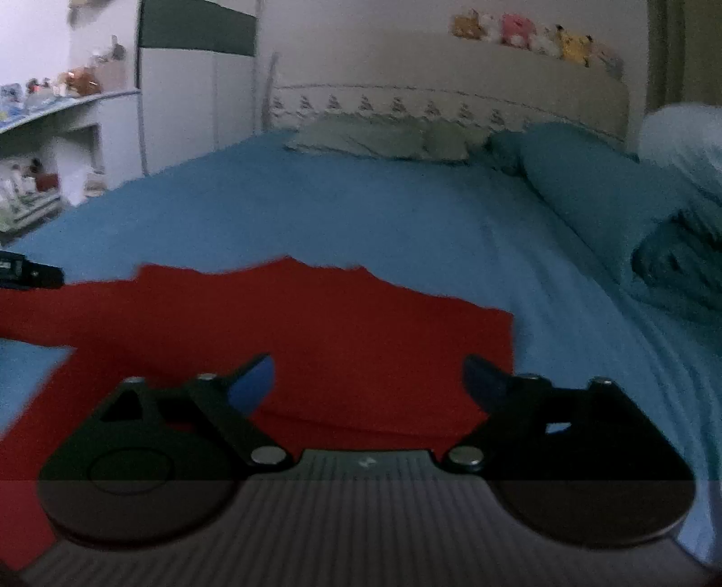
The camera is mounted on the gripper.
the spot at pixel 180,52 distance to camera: 93.9 cm
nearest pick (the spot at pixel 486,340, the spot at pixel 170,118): the spot at pixel 486,340
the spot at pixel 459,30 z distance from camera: 125.9 cm
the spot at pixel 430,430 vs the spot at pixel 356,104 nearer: the spot at pixel 430,430
